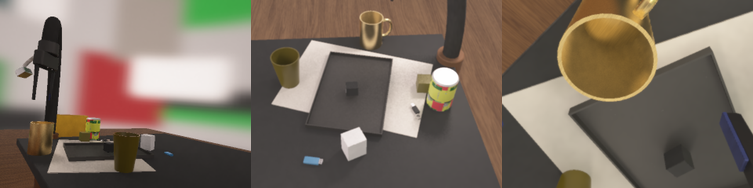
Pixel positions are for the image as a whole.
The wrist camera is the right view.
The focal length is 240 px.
Checking: how far is the point at (554, 138) from the mug @ (612, 43)? Measure in meters.

0.195 m.

Checking: how far is the block @ (678, 161) from the tray @ (666, 126)? Measure in meters.

0.058 m.

Checking: how far is the point at (620, 101) from the point at (620, 130)? Measure in meters.

0.058 m.

Checking: how far is the point at (532, 37) from the point at (561, 43)? Measure in meters.

0.833 m.

Checking: how far is the point at (664, 89) from the point at (688, 43)? Measure in meters.

0.071 m.

